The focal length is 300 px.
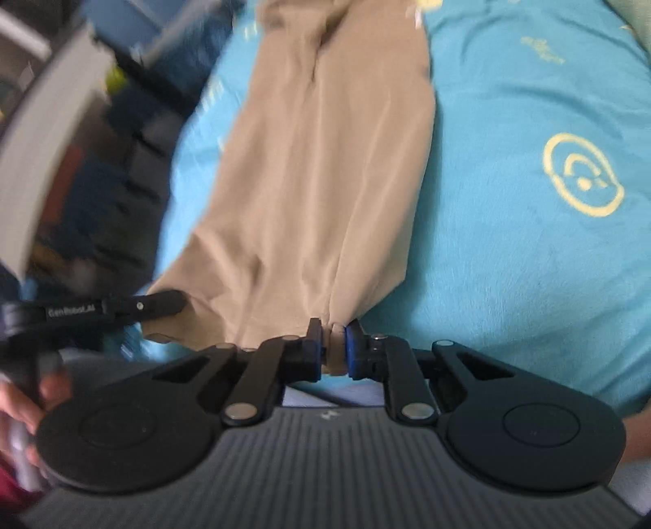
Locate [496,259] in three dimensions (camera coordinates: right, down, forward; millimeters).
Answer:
(112, 4, 184)

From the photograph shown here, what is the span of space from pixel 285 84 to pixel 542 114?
0.278 metres

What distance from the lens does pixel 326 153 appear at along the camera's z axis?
240 millimetres

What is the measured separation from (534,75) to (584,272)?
0.196m

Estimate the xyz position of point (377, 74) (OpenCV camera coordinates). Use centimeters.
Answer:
(4.5, -17.5, 25.6)

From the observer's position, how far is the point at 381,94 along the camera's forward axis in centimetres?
24.5

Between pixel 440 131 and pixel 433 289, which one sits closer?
pixel 433 289

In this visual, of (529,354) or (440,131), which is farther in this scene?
(440,131)

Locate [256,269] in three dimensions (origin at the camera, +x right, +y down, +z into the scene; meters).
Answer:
(-0.062, 0.013, 0.249)

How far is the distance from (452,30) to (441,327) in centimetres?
31.9

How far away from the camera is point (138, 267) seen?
43.69 inches

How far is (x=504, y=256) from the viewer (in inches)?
7.15

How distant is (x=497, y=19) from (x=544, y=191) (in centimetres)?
25.7

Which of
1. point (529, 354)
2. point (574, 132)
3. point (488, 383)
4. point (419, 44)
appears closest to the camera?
point (488, 383)

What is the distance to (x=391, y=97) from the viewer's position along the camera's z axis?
236mm

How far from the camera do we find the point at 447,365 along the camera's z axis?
75mm

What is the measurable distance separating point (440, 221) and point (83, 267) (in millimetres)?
2008

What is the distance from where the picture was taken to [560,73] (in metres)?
0.197

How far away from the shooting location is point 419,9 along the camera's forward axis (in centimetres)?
28.8

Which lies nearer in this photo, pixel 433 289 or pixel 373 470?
pixel 373 470

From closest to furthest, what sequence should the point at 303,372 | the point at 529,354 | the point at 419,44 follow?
the point at 303,372 < the point at 529,354 < the point at 419,44

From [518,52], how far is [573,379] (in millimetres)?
312

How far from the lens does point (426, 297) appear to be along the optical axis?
19.8cm
